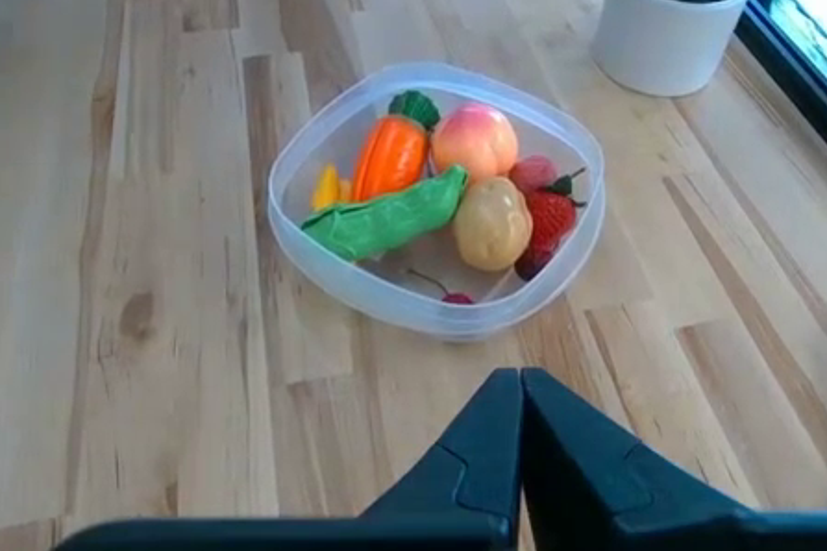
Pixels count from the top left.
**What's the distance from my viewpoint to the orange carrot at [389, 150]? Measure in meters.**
The depth is 0.353 meters.

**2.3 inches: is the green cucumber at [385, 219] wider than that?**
No

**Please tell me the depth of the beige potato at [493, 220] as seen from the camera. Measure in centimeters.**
33.8 centimeters, roughly.

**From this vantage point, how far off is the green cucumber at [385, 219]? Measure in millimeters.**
I'd say 337 millimeters.

